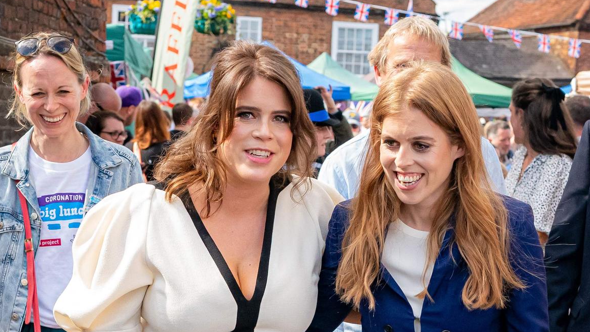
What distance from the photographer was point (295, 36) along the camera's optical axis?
68.4 ft

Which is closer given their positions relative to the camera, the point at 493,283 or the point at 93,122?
the point at 493,283

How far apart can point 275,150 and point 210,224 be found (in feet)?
1.10

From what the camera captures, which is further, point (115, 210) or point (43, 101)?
point (43, 101)

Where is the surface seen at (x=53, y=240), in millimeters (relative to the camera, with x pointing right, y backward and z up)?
(-1040, -2775, -321)

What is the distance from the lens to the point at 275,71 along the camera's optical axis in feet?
6.99

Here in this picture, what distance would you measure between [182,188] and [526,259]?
45.2 inches

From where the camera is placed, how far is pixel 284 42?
67.8 ft

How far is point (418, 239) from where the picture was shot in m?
2.17

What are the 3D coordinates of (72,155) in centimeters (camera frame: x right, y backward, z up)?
(-100, -292, 5)

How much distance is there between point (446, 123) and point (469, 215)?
308 millimetres

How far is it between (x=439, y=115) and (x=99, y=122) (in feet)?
12.1

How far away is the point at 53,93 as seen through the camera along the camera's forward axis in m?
2.82

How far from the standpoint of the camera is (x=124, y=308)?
2097 millimetres

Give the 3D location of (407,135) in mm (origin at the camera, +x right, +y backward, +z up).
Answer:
(353, -2025, 96)

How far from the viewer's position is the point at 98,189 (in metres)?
2.86

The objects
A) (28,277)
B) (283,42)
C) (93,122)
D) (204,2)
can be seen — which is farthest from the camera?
(283,42)

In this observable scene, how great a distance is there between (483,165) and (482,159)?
0.02 meters

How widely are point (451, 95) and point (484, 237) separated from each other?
46 cm

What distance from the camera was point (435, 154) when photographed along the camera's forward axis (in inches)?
79.9

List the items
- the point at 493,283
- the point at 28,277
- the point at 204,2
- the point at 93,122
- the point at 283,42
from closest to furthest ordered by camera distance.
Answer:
the point at 493,283 → the point at 28,277 → the point at 93,122 → the point at 204,2 → the point at 283,42

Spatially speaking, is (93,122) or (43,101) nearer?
(43,101)

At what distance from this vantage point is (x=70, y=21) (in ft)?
20.5
